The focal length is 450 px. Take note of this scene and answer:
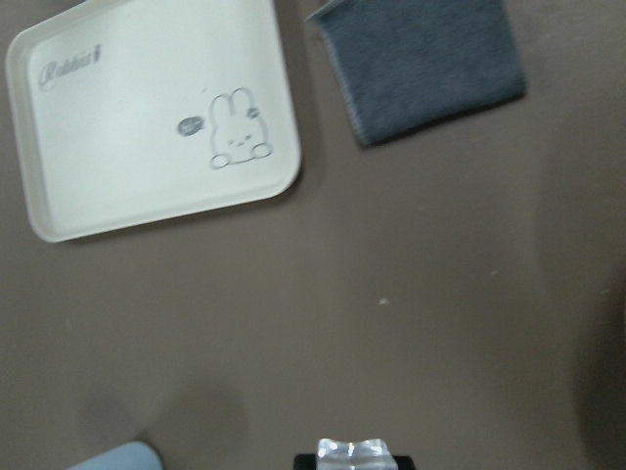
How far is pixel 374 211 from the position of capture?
0.351m

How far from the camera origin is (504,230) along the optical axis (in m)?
0.319

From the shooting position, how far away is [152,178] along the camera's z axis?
0.424 m

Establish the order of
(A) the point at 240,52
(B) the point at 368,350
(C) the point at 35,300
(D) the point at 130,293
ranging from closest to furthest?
(B) the point at 368,350
(A) the point at 240,52
(D) the point at 130,293
(C) the point at 35,300

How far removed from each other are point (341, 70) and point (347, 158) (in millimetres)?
66

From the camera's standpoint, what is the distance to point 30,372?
1.611 feet

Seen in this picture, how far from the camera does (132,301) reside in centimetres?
43.8

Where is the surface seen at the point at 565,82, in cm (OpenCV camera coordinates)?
(16.9, -10.1, 30.2)

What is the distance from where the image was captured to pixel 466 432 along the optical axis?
33.2cm

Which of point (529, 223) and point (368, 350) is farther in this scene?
point (368, 350)

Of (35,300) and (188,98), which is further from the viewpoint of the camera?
(35,300)

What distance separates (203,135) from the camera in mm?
402

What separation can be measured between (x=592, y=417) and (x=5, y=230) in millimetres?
577

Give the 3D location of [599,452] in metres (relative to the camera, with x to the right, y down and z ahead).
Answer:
(0.191, 0.147, 0.301)

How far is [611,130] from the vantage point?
0.964 feet

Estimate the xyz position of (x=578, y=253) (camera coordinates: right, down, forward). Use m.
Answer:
(0.177, 0.013, 0.303)

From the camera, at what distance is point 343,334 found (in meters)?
0.363

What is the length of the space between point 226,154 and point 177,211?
70mm

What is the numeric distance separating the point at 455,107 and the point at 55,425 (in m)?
0.503

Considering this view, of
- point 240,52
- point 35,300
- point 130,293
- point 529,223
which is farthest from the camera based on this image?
point 35,300

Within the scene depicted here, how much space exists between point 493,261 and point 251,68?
249mm

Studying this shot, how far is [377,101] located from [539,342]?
20.6cm

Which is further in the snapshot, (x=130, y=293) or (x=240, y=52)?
(x=130, y=293)
